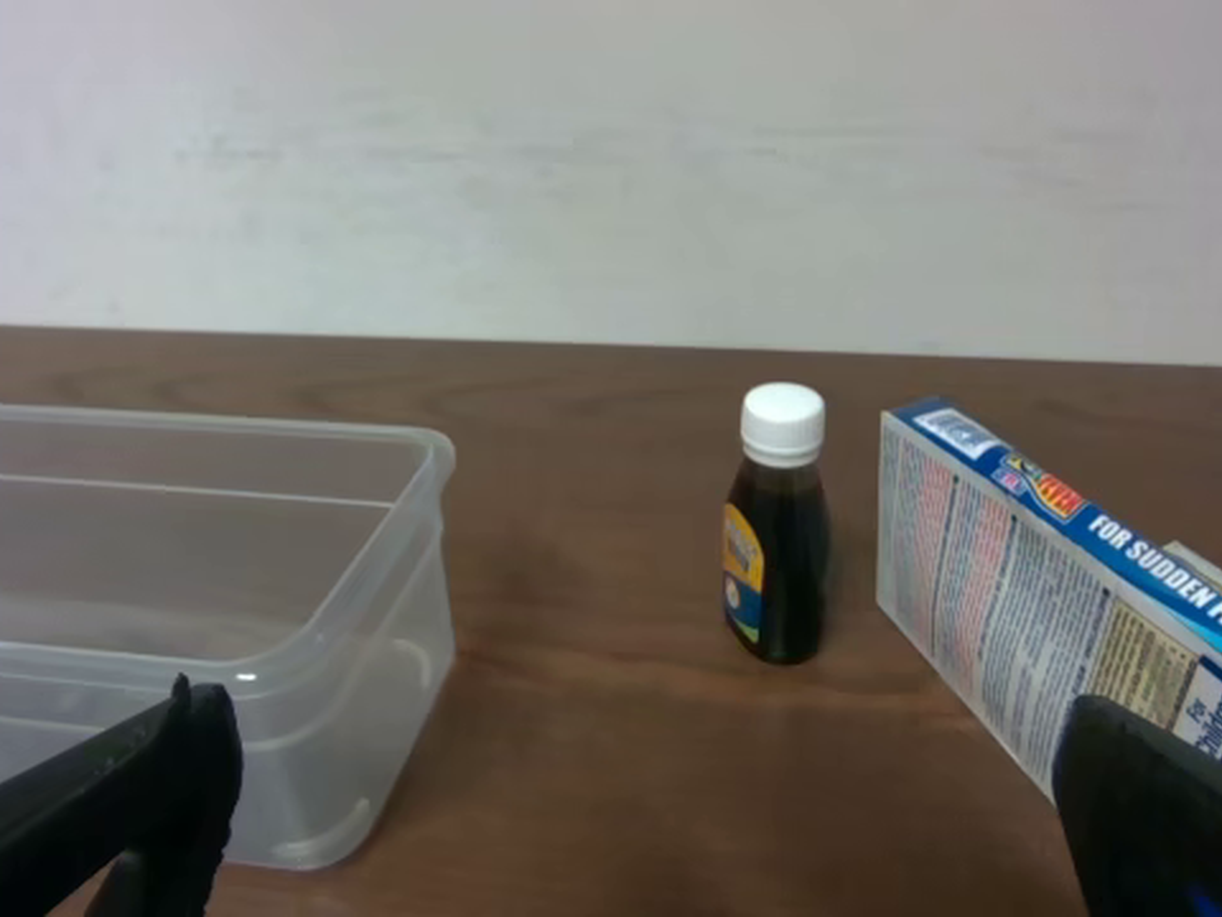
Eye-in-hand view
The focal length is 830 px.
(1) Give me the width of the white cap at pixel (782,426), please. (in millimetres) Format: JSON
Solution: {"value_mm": 29}
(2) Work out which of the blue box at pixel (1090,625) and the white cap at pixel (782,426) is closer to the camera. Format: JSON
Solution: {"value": "blue box"}
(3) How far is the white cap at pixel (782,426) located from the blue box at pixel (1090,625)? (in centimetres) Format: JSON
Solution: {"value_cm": 11}
